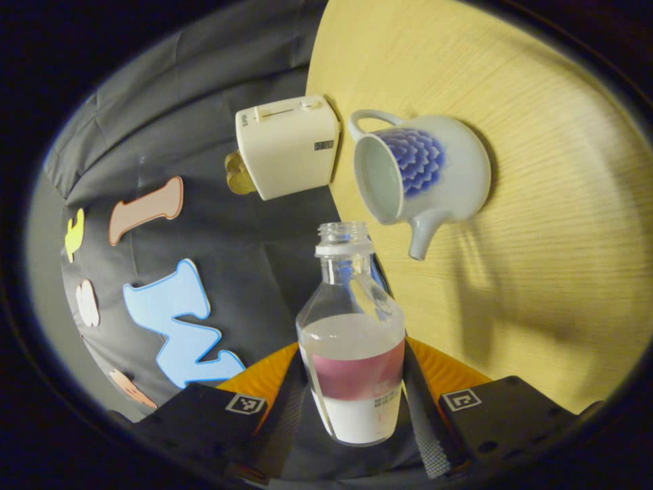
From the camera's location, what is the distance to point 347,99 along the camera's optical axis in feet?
0.769

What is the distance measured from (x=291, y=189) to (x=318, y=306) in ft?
1.237

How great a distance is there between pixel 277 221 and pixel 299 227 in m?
0.053

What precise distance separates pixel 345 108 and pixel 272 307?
0.449 meters

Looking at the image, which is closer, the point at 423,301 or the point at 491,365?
the point at 491,365

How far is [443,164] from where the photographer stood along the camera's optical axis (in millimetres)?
78

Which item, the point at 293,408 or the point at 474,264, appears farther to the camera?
the point at 474,264

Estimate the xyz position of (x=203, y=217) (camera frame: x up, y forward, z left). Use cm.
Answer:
(7.5, 46.1, 29.7)

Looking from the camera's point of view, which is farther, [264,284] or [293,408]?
[264,284]

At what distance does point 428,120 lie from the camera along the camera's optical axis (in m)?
0.084

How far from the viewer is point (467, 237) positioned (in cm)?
12.9

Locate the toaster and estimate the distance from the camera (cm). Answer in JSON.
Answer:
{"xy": [285, 146], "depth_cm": 29.1}

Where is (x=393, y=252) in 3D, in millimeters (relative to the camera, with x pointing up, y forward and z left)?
(-11, 273, -87)

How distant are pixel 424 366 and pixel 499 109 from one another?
0.158 metres

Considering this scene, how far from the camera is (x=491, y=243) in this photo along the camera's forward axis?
107mm

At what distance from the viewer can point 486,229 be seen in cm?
10.8

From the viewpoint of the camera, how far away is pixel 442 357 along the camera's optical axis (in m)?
0.094

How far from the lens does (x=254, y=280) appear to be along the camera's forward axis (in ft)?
1.499
